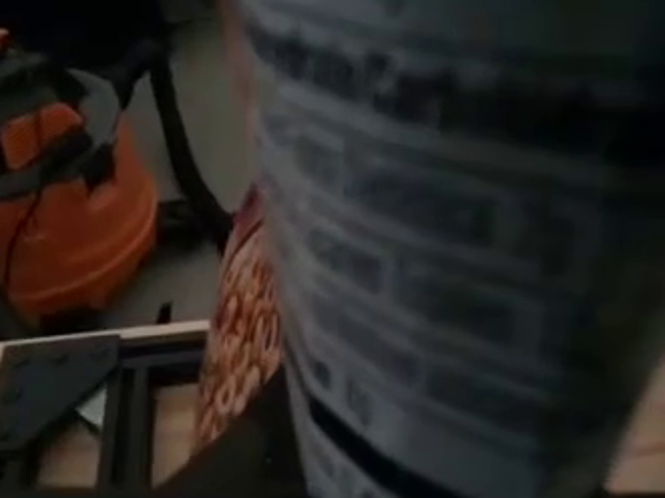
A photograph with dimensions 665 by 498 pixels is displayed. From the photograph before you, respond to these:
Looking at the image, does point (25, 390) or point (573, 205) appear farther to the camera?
point (25, 390)

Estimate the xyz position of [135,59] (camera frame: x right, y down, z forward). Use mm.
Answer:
(-462, -445, 1493)

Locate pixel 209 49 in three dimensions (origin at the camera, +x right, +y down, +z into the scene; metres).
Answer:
(-0.439, -0.713, 2.296)

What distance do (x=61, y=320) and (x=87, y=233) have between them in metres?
0.225

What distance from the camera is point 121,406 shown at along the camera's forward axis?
32.1cm

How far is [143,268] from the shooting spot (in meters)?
1.508

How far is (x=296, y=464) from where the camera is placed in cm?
6.3

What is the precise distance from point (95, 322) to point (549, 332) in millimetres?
1444

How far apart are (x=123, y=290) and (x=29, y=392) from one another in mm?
1179

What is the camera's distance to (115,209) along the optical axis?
127.2cm

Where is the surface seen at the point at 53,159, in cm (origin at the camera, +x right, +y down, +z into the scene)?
(-50.0, -16.0, 112.9)

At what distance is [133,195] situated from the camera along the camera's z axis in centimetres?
132.7

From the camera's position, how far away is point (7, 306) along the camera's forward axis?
1126 millimetres

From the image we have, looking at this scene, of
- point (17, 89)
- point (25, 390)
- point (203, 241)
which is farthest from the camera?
point (203, 241)

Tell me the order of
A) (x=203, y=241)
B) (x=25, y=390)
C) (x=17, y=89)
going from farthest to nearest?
(x=203, y=241), (x=17, y=89), (x=25, y=390)

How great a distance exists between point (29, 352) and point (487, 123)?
34.6 centimetres

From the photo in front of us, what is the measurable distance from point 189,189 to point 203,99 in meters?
0.497

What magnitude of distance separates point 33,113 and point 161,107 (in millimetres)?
742

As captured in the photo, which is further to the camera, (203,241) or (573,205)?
(203,241)

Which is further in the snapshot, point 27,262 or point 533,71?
point 27,262

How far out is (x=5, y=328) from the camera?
1101 millimetres

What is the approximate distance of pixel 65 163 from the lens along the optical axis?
1141 mm

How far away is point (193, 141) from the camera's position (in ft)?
6.253
